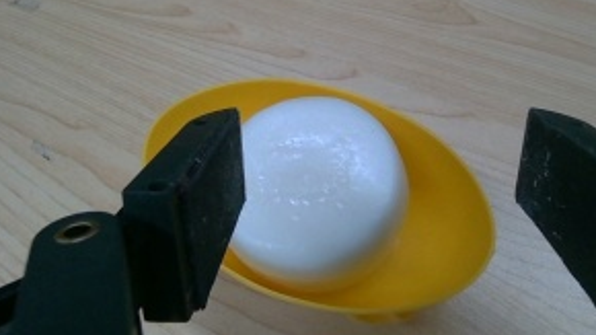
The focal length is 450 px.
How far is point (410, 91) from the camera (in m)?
0.237
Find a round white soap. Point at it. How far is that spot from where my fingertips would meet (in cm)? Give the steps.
Where the fingertips would meet: pixel (379, 149), depth ≈ 11.2 cm
Round white soap: pixel (321, 214), depth ≈ 13.8 cm
Forward = object depth − fingertip depth = 13.8 − 11.2 = 2.6 cm
Right of the fingertips ≈ -1.6 cm
Down from the fingertips ≈ 2.2 cm
Distance = √(forward² + right² + down²) = √(2.6² + (-1.6)² + 2.2²) = 3.8 cm
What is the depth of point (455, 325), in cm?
17.6
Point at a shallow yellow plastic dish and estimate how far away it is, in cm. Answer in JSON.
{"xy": [436, 262], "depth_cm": 14.8}
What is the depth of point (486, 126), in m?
0.223
